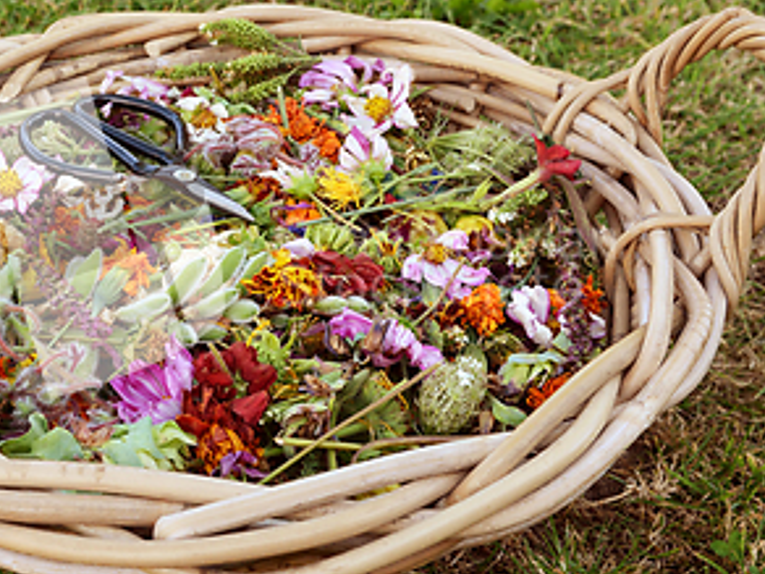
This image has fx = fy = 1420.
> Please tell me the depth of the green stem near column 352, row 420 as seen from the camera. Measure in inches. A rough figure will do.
29
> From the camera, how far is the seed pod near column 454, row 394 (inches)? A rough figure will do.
29
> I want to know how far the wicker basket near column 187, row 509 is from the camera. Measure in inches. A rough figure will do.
26
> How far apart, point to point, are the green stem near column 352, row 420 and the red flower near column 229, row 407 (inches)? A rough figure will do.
3
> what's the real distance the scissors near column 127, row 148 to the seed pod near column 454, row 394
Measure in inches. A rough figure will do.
9
